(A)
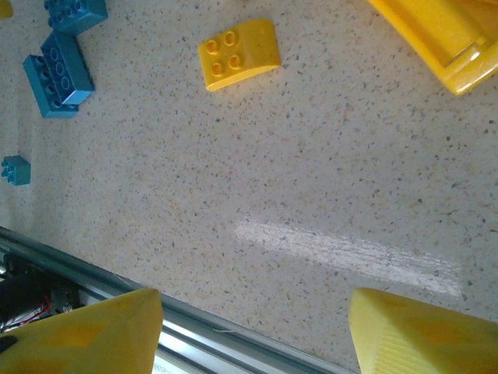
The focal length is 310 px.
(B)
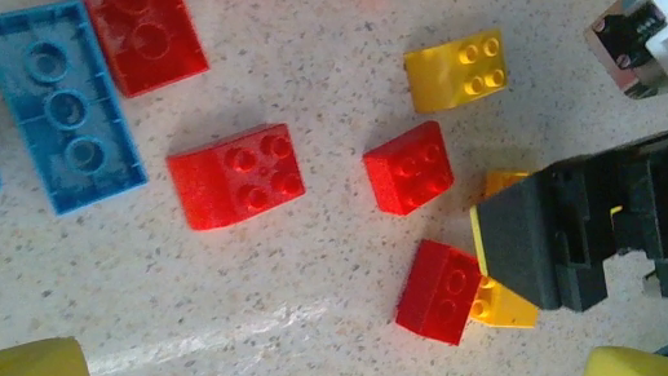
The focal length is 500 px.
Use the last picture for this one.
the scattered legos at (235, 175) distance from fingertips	116 mm
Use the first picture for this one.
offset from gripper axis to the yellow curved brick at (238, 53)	10 mm to the left and 64 mm up
